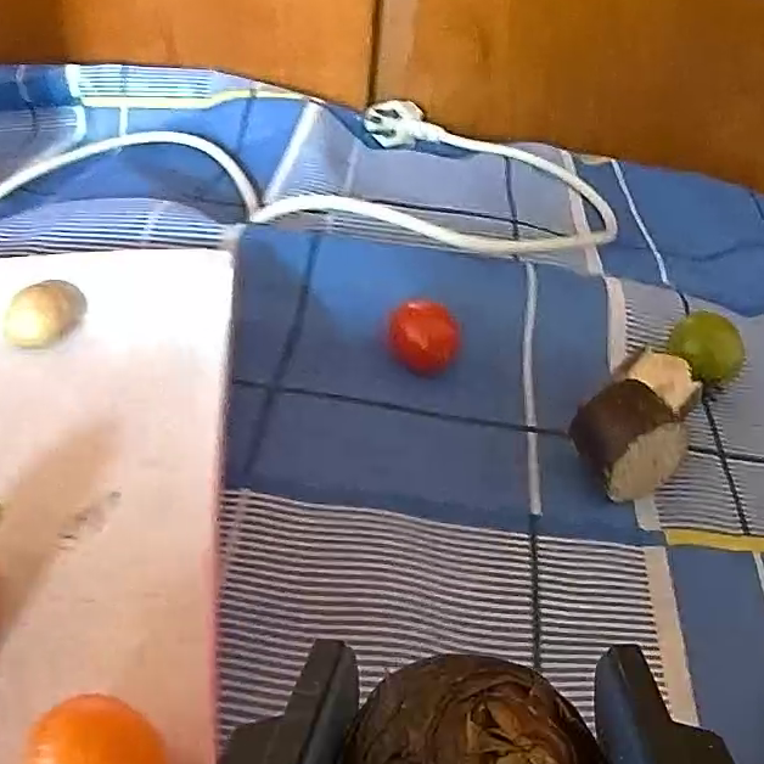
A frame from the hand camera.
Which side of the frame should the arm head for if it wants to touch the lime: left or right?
right
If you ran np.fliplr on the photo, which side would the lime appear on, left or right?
left
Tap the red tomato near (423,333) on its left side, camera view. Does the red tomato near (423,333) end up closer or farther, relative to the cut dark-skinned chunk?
closer
